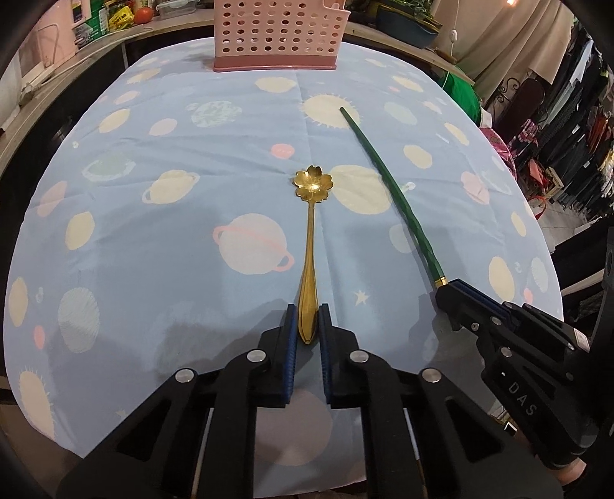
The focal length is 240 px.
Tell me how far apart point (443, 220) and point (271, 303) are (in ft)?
0.523

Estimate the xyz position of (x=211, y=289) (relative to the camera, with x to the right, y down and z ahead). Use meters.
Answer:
(-0.056, 0.024, 0.127)

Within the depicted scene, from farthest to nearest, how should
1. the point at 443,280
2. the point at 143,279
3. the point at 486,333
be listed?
the point at 443,280 > the point at 143,279 > the point at 486,333

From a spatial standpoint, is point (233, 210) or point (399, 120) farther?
point (399, 120)

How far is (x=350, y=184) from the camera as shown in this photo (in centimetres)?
17.9

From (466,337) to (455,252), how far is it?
0.233 feet

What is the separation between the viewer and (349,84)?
10.41 inches

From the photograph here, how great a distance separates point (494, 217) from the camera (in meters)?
0.203

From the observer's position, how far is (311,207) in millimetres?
163

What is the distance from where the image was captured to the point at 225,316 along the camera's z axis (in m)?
0.122

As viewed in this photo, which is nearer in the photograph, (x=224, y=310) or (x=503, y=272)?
(x=224, y=310)

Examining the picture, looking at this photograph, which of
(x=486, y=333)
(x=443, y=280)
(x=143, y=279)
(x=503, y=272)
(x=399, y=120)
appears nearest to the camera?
(x=486, y=333)

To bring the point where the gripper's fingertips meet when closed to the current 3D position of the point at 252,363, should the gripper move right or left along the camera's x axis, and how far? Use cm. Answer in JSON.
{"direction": "left", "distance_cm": 1.9}

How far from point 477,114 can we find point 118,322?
4.214 feet

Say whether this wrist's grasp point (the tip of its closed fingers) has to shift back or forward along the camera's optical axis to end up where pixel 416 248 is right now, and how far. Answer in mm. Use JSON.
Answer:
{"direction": "forward", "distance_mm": 34}

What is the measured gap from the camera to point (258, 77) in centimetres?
24.0

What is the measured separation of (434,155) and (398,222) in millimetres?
122

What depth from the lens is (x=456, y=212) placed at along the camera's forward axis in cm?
19.0

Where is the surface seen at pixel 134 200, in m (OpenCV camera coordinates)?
(-0.132, -0.037, 0.141)

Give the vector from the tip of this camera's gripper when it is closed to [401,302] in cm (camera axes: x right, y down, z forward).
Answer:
(6.2, 0.0, 1.3)

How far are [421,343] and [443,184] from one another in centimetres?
15.9

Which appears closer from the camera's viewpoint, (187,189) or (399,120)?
(187,189)

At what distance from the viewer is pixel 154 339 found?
0.352 ft

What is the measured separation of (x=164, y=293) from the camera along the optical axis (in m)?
0.120

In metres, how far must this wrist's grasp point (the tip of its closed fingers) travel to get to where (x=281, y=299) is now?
0.016

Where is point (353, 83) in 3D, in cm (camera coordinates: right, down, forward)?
(6.4, -23.3, 26.9)

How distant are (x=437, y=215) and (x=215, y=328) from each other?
0.628ft
